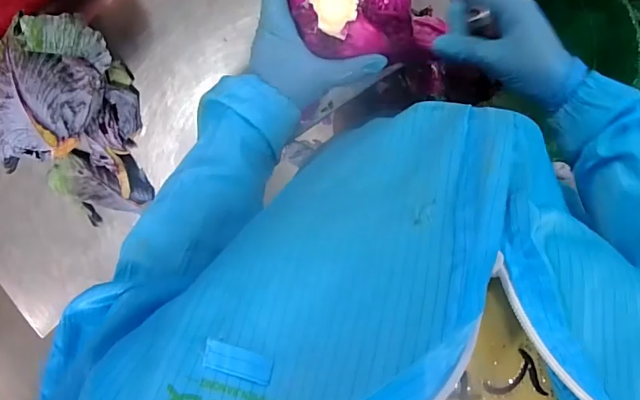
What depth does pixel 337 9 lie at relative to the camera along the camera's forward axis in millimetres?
406

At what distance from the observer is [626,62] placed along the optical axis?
66.1 centimetres

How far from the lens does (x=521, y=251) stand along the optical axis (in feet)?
0.633

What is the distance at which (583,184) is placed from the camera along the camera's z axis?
1.255ft

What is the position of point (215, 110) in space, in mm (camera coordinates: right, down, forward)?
(-101, -85, 454)

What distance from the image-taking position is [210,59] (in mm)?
571

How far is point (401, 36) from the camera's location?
437 millimetres

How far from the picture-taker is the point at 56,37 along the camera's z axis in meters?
0.435

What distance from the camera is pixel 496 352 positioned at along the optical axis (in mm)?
188

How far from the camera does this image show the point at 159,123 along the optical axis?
61.0cm
